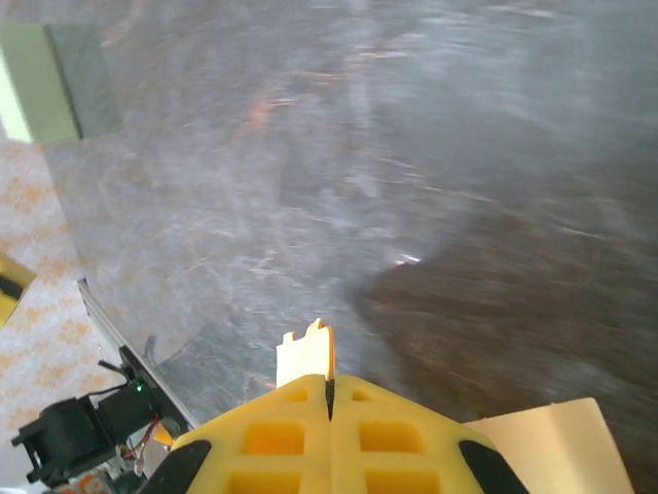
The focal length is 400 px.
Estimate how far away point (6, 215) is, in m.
0.628
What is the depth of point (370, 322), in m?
0.177
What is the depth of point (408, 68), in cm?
12.3
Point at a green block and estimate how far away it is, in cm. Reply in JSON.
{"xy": [35, 107], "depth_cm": 37.3}
